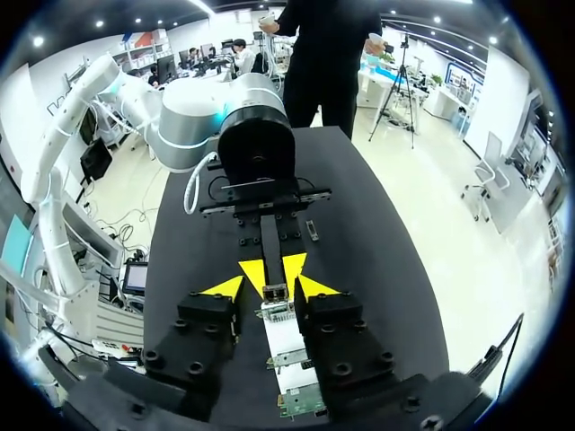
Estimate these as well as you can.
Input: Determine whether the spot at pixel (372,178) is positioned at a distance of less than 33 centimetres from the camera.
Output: no
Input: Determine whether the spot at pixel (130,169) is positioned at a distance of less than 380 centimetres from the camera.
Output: yes
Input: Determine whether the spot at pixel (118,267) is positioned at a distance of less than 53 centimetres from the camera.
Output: no
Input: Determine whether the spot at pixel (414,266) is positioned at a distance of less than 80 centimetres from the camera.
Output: yes
